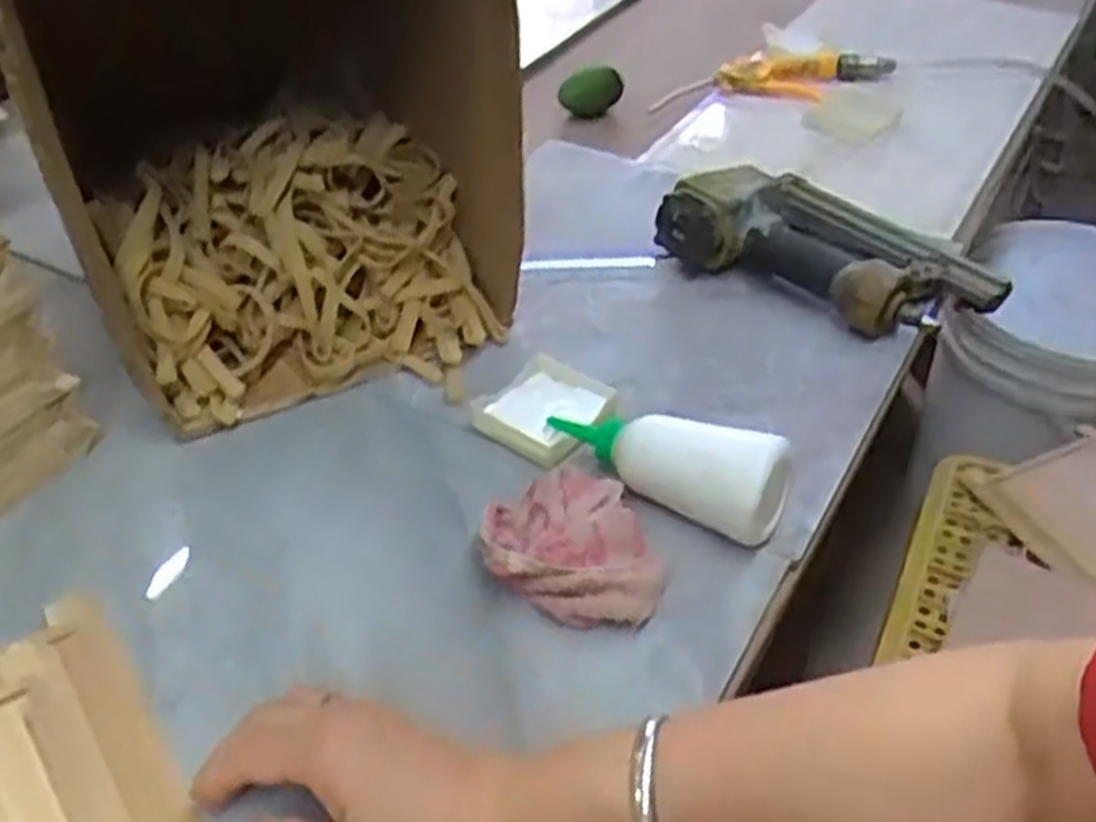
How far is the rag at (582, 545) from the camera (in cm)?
59.7
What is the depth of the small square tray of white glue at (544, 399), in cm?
68.9
